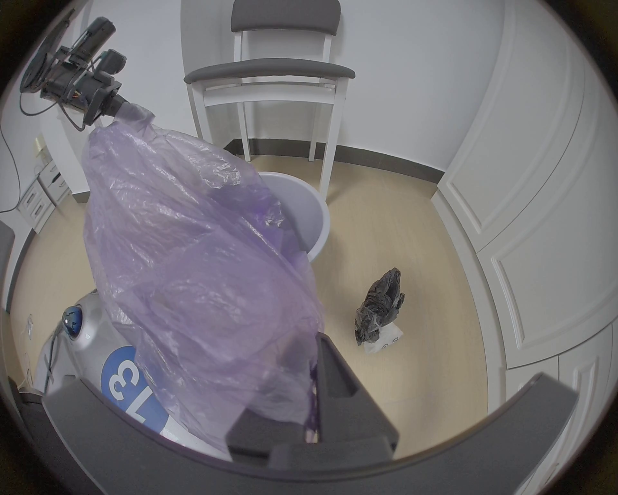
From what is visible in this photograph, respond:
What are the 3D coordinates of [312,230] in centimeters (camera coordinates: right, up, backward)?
(0.6, 2.8, -26.9)

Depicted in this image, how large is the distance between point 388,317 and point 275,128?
0.891 meters

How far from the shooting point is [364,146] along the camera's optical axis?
756 mm

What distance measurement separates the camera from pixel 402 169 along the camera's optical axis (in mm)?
825

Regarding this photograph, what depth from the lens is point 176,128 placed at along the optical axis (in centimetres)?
44.0

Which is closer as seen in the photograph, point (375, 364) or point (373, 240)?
point (375, 364)

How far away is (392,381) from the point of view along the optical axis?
0.979 feet

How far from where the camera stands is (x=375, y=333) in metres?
0.295

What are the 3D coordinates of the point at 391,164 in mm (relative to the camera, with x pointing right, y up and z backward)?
(464, 465, -816)

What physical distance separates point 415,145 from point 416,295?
772 millimetres

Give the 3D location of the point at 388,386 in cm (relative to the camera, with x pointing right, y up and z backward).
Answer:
(18.3, -31.9, -29.2)

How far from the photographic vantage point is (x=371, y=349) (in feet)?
1.041

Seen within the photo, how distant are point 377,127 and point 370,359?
0.926 metres

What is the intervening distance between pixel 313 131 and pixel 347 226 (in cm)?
48.9

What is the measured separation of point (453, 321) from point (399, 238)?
1.093 feet

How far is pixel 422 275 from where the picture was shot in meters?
0.477

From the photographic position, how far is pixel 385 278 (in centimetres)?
28.2

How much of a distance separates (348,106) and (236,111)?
536mm

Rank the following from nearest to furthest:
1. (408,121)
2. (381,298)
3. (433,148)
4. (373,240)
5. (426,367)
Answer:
(381,298), (426,367), (373,240), (408,121), (433,148)

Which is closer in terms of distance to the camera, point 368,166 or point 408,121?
point 408,121

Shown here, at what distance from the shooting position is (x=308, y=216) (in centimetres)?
28.5

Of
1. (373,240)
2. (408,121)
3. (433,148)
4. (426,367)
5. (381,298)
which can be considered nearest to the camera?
(381,298)

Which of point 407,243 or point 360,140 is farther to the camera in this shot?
point 360,140
